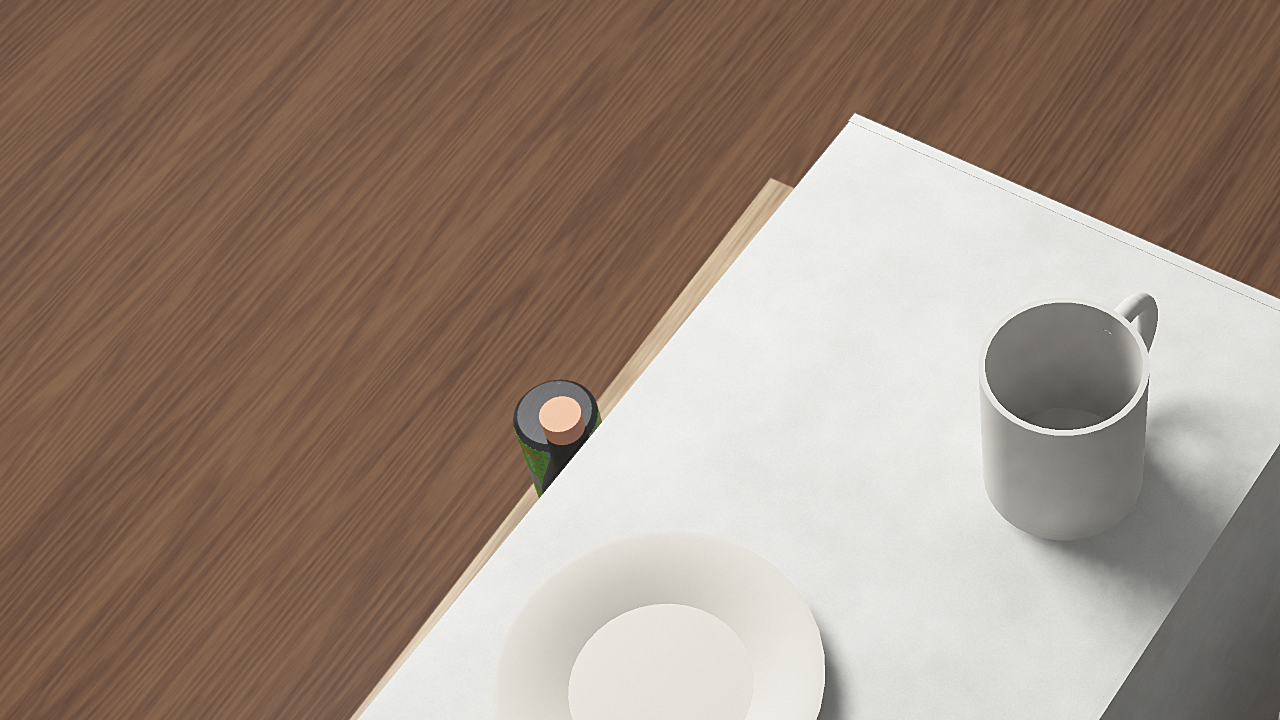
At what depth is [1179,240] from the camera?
2.725 meters

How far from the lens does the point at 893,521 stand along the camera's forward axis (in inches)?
43.97

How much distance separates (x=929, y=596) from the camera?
3.576ft

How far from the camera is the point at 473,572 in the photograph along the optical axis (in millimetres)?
1796

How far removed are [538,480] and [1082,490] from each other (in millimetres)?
756

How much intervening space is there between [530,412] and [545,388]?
0.024 m

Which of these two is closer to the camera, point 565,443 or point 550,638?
point 550,638

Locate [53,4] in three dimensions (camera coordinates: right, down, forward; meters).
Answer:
(-0.847, -0.513, 3.257)

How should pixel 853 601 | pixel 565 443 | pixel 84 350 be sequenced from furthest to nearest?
pixel 84 350
pixel 565 443
pixel 853 601

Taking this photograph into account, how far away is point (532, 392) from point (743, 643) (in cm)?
67.5

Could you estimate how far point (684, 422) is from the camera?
1169mm

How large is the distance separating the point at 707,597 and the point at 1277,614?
404 mm

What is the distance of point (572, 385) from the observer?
1.736m

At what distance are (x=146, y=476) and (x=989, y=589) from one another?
6.012ft

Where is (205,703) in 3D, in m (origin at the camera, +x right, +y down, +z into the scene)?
(-0.492, 0.389, 2.555)

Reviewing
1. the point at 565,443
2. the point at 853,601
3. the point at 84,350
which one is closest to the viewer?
the point at 853,601

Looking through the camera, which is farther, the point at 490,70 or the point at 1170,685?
the point at 490,70

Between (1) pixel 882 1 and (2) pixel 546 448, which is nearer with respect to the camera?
(2) pixel 546 448

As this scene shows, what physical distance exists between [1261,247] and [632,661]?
1800 millimetres

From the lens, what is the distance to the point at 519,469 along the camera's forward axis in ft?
8.778

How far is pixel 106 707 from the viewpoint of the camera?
8.437 ft

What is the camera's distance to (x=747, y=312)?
3.949ft

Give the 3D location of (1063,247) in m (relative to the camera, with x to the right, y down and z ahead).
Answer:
(0.225, -0.060, 1.198)
